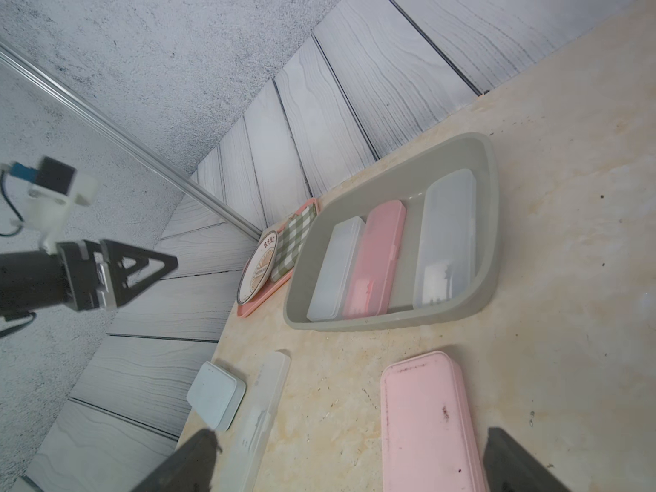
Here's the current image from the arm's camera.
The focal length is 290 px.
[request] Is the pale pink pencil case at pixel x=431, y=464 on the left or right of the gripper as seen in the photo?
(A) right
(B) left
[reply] (A)
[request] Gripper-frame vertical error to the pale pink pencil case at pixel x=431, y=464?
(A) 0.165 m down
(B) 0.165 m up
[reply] (A)
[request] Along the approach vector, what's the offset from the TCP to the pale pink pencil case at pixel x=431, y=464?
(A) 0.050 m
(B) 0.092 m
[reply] (B)
